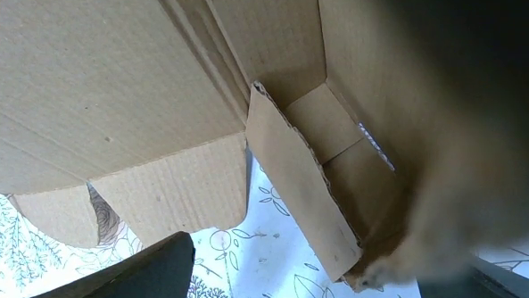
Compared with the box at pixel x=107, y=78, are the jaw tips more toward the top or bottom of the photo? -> The jaw tips are closer to the bottom edge than the box at pixel x=107, y=78.
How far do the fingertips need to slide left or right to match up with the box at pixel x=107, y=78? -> Taken left-right from the claw, the box is located 2.9 inches left.
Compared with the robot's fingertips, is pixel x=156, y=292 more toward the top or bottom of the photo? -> Pixel x=156, y=292 is nearer the bottom of the photo than the robot's fingertips.
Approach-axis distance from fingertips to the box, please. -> The axial distance from the jaws to the box is 1.7 inches.
